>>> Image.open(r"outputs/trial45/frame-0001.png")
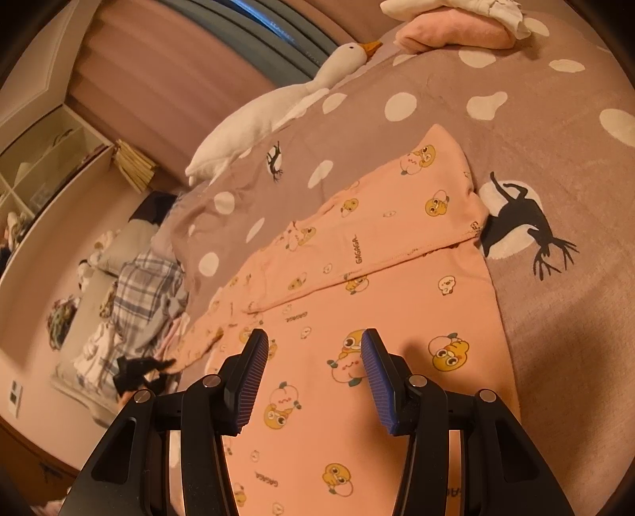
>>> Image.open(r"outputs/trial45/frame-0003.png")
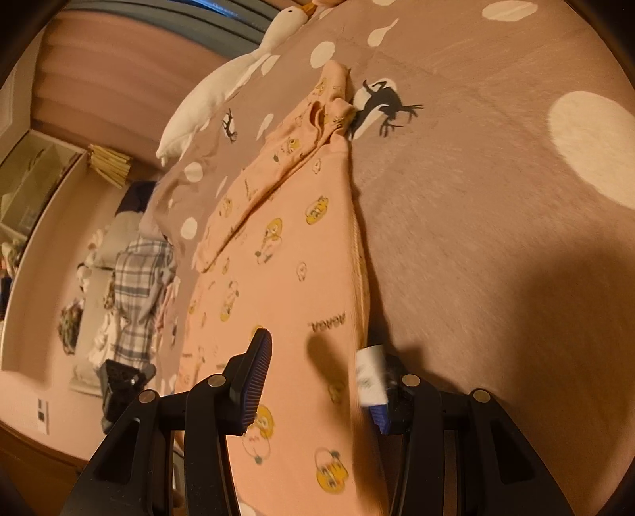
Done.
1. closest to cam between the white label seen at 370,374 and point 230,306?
The white label seen at 370,374.
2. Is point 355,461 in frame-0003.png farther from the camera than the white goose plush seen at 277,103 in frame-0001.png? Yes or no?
No.
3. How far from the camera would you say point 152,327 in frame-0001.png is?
61.1 centimeters.
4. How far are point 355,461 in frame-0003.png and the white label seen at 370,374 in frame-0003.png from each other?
4.2 centimeters.
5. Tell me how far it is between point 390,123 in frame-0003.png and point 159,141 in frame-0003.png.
177.3 centimeters.
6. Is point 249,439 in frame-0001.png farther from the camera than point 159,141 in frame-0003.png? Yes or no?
No.
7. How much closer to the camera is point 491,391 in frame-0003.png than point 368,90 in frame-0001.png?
32.0 centimeters.
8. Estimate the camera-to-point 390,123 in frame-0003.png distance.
13.9 centimeters.
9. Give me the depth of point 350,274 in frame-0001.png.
21.9 centimeters.
